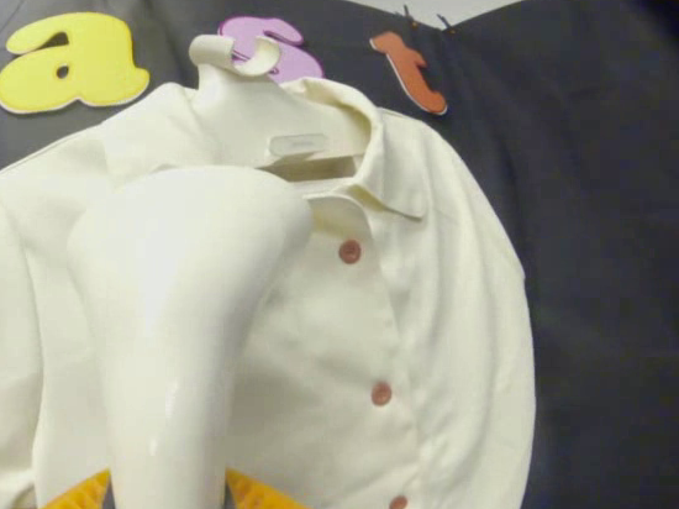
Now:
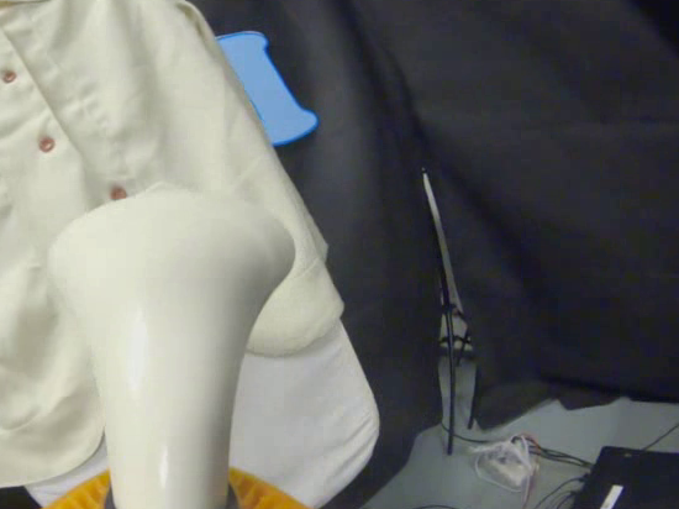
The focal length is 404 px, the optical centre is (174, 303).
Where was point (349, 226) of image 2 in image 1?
hidden
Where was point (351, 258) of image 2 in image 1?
hidden
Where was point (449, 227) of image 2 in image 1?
hidden
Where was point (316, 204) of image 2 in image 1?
hidden
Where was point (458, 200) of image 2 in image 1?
hidden
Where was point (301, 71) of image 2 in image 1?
hidden
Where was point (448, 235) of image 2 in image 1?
hidden
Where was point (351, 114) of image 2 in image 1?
hidden
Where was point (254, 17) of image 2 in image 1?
hidden
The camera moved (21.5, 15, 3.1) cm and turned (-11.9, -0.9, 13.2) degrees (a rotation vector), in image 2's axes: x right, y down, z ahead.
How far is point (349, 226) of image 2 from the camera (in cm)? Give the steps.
In image 1: hidden, so can't triangulate
Depth ≈ 73.9 cm
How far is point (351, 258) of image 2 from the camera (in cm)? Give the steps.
In image 1: hidden, so can't triangulate
Depth ≈ 75.7 cm
